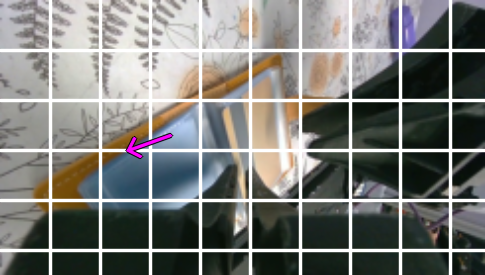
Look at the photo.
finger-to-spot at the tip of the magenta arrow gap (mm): 65
